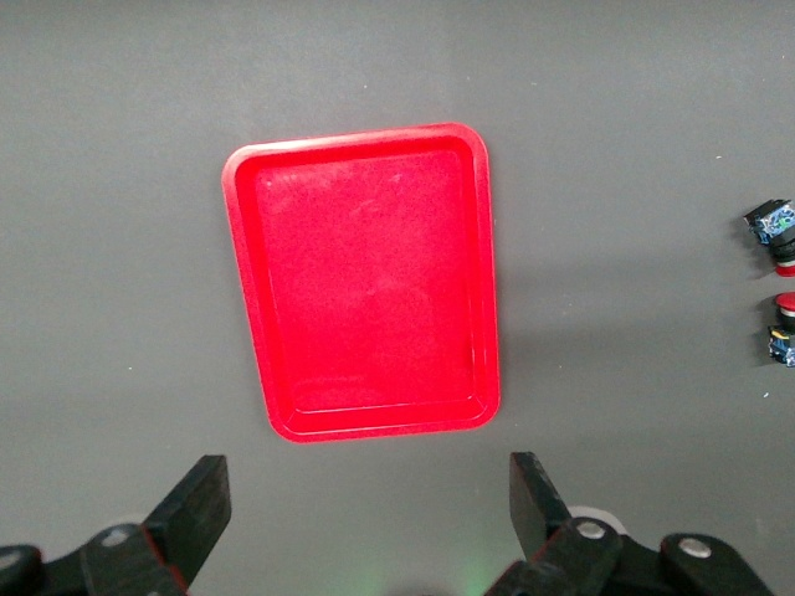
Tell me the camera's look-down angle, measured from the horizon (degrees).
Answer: 75 degrees.
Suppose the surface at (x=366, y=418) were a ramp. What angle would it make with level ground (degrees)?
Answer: 63 degrees.
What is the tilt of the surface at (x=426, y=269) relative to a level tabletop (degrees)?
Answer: 0 degrees.
